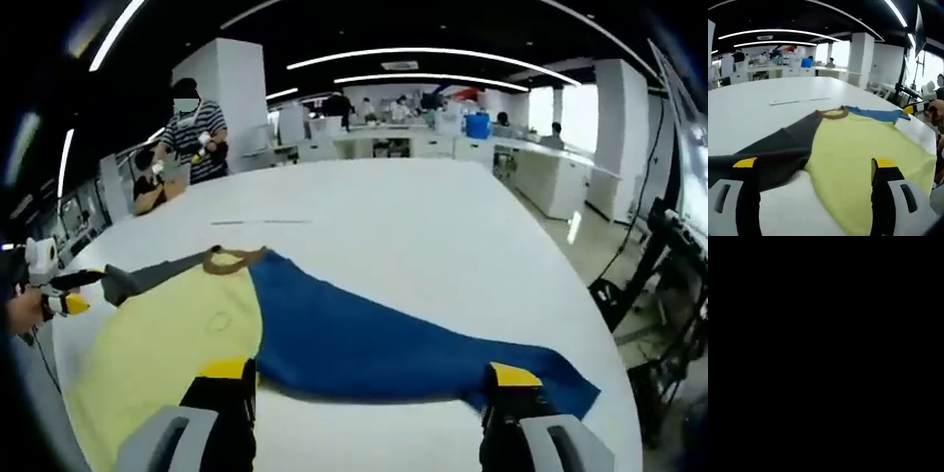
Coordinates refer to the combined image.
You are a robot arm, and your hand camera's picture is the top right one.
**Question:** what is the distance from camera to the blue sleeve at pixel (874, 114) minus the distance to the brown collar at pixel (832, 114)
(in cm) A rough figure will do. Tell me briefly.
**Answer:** Just about 7 cm.

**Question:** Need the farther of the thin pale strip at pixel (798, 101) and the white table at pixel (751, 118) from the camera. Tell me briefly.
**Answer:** The thin pale strip lies farther out.

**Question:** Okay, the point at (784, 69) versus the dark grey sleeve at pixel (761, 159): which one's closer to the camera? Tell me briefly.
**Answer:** The dark grey sleeve at pixel (761, 159) is the nearer one.

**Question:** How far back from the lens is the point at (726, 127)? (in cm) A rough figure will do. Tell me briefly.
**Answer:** About 21 cm from the camera.

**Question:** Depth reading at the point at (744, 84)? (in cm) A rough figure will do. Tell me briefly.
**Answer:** 62 cm, roughly.

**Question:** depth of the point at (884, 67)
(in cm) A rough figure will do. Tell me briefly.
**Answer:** 382 cm, roughly.

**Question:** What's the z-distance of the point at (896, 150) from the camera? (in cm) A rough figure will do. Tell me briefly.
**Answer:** 23 cm from the camera.

